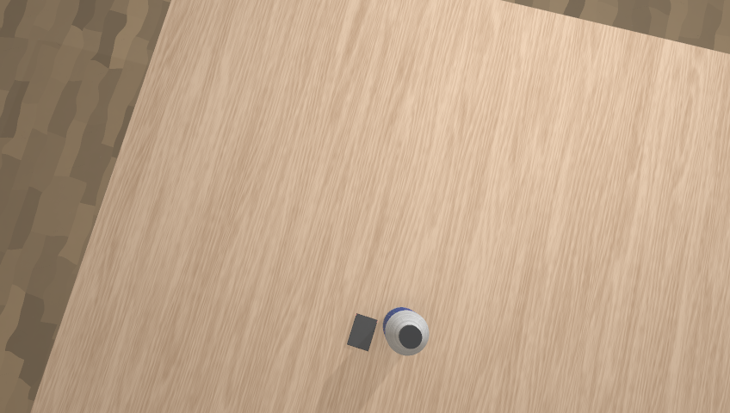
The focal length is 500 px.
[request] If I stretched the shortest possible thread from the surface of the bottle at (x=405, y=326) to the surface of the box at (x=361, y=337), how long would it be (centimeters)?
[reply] 0.9
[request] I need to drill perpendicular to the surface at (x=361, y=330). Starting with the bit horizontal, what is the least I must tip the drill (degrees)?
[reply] 90
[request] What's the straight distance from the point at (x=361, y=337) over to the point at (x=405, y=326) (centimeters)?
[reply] 17.5
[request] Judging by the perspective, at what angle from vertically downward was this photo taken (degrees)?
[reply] 9
